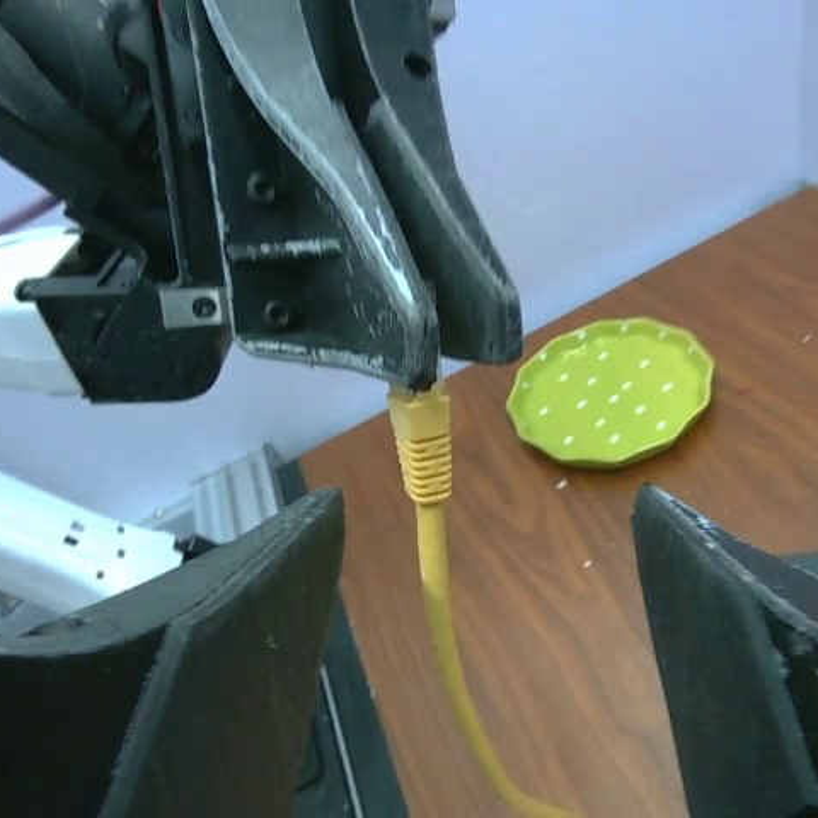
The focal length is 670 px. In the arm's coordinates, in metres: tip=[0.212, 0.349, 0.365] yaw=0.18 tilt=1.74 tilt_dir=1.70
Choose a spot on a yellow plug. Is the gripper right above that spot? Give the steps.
Yellow plug: pixel (420, 416)
Where the gripper would land: (486, 500)
Gap right in the picture ≈ -0.005 m
Gap up in the picture ≈ -0.001 m
Picture right, in the arm's axes = (cos(yaw), sin(yaw)) = (cos(0.18), sin(0.18)) = (0.984, 0.179)
Picture up, in the arm's axes = (-sin(yaw), cos(yaw)) = (-0.179, 0.984)
Move = gap right · picture right + gap up · picture up = -0.005 · (0.984, 0.179) + (-0.001) · (-0.179, 0.984) = (-0.005, -0.002) m
Target = tip + move = (0.212, 0.349) + (-0.005, -0.002) = (0.207, 0.347) m
Length of the move = √((-0.005)² + (-0.002)²) = 0.005 m
Lined up (within 0.02 m)? 0.005 < 0.02, so yes
